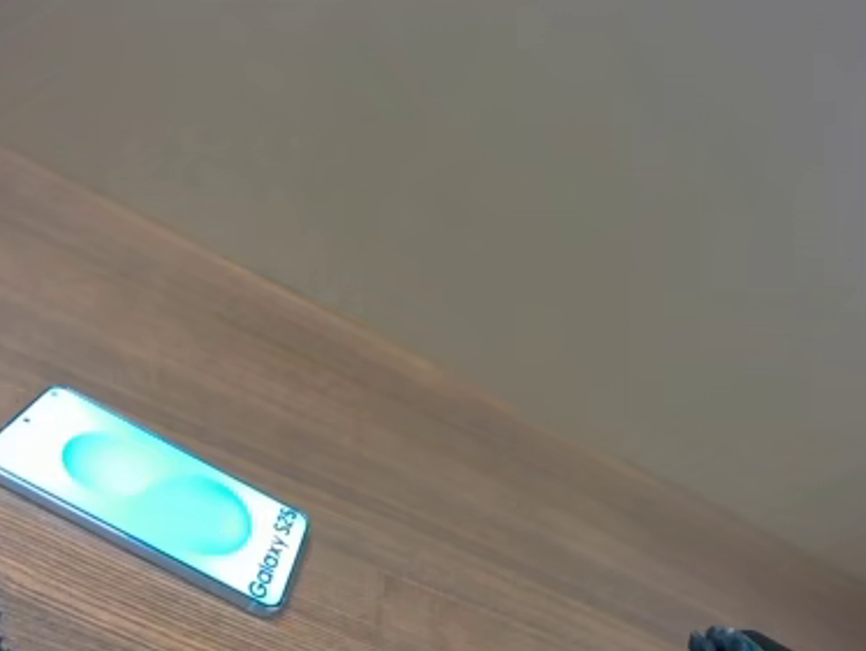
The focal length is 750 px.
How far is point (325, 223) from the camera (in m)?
0.592
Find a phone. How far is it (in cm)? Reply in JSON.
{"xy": [72, 455], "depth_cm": 34.2}
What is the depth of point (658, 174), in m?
0.561
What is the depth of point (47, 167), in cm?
58.0
